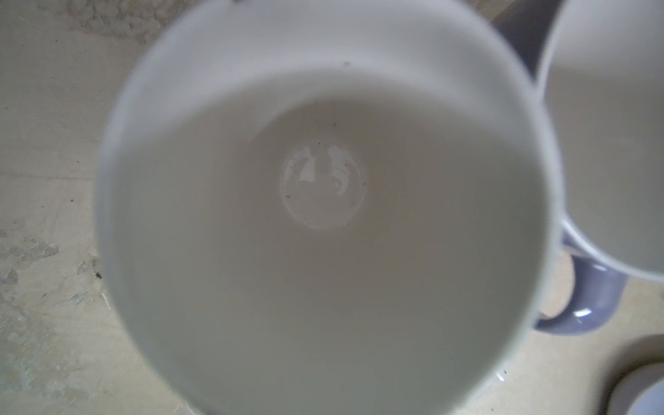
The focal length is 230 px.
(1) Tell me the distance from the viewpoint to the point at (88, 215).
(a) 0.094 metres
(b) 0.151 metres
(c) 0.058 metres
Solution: (b) 0.151 metres
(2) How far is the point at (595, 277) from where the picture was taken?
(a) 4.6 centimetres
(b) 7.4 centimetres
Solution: (b) 7.4 centimetres
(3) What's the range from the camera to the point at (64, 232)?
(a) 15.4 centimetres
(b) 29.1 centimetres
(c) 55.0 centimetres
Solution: (a) 15.4 centimetres
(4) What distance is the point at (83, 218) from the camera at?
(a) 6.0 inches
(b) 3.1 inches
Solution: (a) 6.0 inches
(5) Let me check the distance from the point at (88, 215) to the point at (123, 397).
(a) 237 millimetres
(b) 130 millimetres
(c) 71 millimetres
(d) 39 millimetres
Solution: (b) 130 millimetres
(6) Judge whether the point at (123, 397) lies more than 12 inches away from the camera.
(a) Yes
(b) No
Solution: (b) No
